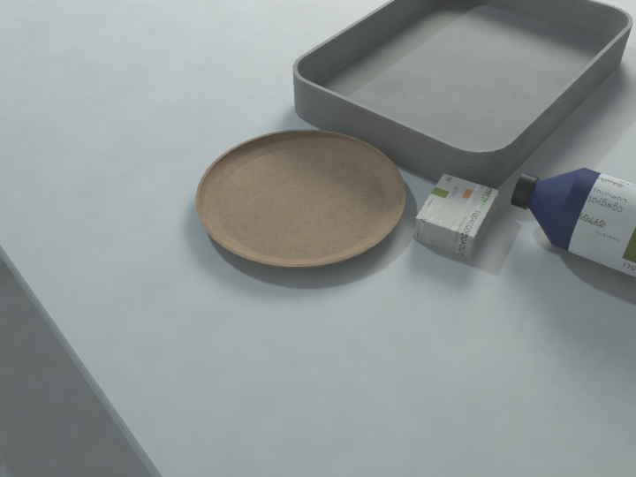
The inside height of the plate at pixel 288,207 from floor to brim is 1 centimetre.
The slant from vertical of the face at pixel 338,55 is 0°.
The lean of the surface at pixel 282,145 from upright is 69°.
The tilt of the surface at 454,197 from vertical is 90°.
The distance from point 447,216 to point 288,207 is 15 centimetres.
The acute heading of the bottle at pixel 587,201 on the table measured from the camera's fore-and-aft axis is 56°.
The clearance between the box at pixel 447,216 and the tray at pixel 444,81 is 1 centimetre.
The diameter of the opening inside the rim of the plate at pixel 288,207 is 19 centimetres.
